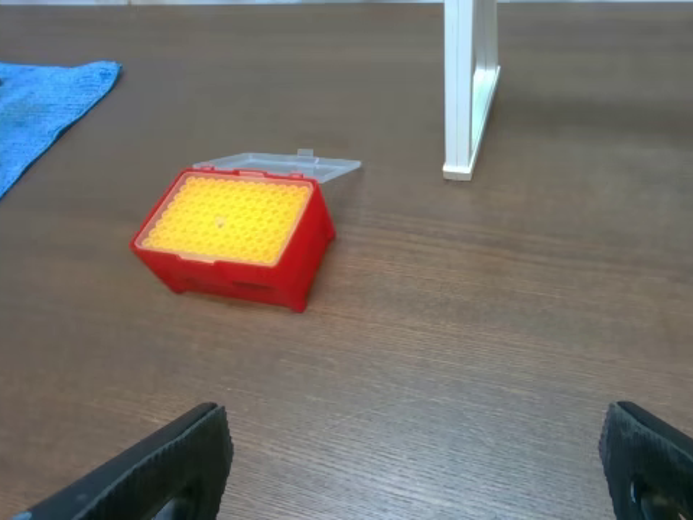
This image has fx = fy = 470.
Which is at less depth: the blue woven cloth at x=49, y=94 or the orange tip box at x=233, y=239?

the orange tip box

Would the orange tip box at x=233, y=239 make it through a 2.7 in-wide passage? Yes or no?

No.

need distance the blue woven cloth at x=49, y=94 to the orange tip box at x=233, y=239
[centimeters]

46.7 cm or so.

